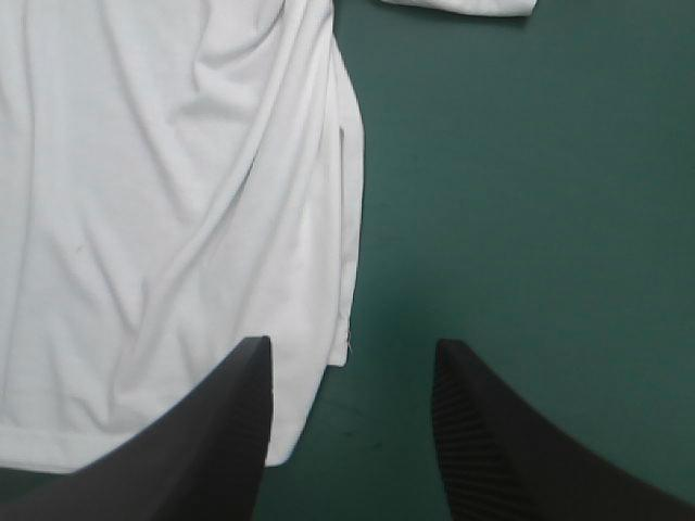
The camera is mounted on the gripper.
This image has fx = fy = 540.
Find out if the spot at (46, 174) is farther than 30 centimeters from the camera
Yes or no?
yes
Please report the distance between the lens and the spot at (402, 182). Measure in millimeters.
343 millimeters
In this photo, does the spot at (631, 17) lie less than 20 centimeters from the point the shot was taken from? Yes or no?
no
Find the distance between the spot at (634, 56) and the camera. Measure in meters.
0.337 meters
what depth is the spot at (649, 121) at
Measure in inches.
13.0 inches
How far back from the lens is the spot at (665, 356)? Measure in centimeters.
31.6 centimeters
